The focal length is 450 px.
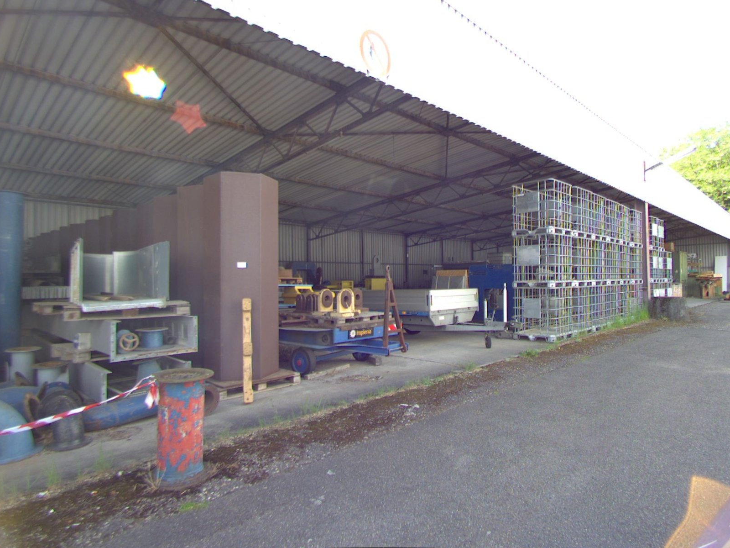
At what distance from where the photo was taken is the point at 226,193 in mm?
5657

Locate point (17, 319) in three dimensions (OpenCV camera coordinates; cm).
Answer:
(-450, 57, 608)

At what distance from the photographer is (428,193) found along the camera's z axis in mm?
19173

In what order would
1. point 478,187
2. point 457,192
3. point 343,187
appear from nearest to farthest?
point 343,187 → point 478,187 → point 457,192

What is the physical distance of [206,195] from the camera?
5886 mm

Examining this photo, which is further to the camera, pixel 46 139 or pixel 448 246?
pixel 448 246

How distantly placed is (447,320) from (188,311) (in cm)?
516

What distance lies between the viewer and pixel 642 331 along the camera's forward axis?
1149 cm

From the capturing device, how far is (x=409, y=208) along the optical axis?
21.7 meters

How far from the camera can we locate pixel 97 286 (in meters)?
6.75

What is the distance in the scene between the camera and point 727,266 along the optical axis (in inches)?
1334

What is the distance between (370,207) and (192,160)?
8371 mm

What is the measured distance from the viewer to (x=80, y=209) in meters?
16.1

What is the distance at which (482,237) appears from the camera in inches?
1282

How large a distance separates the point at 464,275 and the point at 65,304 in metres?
10.7

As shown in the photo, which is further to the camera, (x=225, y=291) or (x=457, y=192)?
(x=457, y=192)

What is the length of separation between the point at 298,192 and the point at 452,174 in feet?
19.4

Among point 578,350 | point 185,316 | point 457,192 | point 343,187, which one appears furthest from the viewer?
point 457,192

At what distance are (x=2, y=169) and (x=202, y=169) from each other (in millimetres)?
5194

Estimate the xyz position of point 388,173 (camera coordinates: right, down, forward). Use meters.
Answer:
(0.85, -3.42, 16.02)

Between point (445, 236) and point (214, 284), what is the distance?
26.5 metres

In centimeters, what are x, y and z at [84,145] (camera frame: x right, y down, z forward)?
(-704, -310, 1168)

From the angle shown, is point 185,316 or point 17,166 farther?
point 17,166
